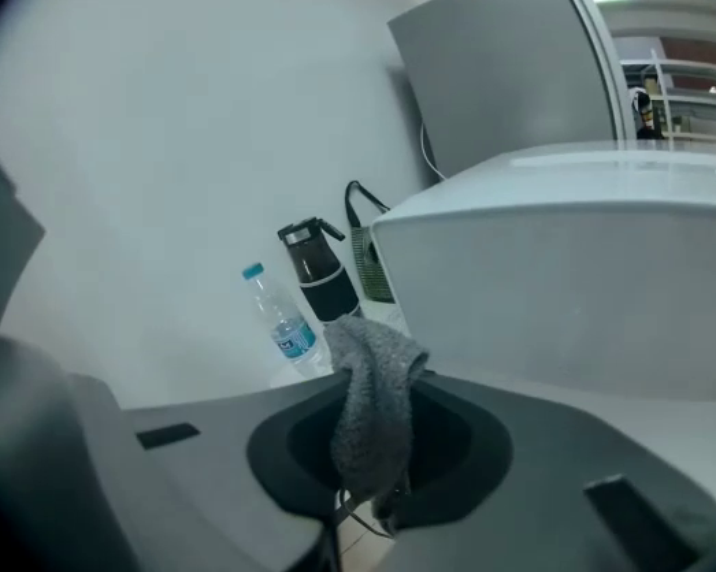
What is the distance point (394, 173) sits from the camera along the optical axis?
55.3 centimetres

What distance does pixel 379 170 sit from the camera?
0.518m

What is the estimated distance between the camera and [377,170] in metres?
0.513

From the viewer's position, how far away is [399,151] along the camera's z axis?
0.554 m

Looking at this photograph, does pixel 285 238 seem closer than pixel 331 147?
Yes

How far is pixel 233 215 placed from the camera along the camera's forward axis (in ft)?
1.090

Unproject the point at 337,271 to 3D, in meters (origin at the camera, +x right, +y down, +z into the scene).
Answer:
(-0.036, -0.025, 0.358)

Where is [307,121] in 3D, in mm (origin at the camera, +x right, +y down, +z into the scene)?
(-125, -368, 385)

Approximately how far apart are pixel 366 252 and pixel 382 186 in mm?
224

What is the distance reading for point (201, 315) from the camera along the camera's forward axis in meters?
0.314

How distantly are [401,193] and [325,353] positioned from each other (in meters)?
0.487

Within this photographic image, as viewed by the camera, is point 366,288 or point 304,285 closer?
point 304,285

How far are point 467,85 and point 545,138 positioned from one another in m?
0.245

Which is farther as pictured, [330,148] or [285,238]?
[330,148]

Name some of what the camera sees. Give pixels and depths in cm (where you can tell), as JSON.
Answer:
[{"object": "grey cloth", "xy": [371, 387]}, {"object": "dark tumbler", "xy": [316, 270], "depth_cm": 34.8}, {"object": "white microwave", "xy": [603, 292]}, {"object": "small water bottle", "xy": [277, 322]}]

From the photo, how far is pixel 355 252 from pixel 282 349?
25.9 cm

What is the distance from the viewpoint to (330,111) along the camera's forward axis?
412mm

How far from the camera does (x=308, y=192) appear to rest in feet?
1.353
